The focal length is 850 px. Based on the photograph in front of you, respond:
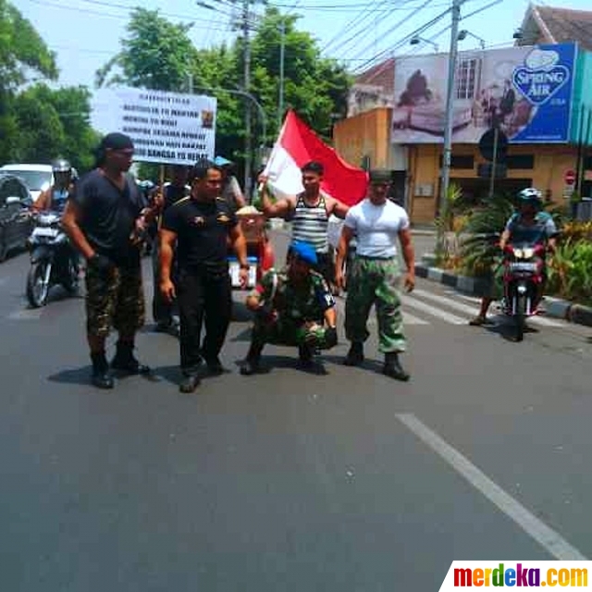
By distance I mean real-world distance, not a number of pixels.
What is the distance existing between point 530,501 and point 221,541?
64.4 inches

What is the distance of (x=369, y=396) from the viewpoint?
21.0ft

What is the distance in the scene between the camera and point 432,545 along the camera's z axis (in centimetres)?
376

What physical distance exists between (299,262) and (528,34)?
37.3 m

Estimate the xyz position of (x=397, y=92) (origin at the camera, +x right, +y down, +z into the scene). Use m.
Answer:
(4.27, -8.59, 35.88)

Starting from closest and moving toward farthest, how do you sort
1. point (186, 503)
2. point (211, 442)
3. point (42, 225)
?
point (186, 503) → point (211, 442) → point (42, 225)

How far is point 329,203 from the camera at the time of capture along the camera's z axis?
311 inches

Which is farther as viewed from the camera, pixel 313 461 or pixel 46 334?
pixel 46 334

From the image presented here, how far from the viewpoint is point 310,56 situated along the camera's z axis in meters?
42.5

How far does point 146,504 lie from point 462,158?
32.7 metres

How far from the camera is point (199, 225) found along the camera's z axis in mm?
6492

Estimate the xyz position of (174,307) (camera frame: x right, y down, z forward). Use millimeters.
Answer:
(-1285, 122, 8992)

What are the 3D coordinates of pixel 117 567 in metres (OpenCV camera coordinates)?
(-0.73, 1.11, 3.48)

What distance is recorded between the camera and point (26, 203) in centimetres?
1481

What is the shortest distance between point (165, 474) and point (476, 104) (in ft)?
102

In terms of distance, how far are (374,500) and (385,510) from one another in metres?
0.13

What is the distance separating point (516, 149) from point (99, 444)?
30.5 metres

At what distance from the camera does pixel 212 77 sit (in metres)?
42.8

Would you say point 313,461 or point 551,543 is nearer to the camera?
point 551,543

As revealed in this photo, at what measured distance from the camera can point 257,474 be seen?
4.61 metres

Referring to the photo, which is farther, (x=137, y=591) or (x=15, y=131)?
(x=15, y=131)

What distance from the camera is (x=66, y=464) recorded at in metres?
4.69

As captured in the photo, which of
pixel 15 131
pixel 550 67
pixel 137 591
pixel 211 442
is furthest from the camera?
pixel 15 131
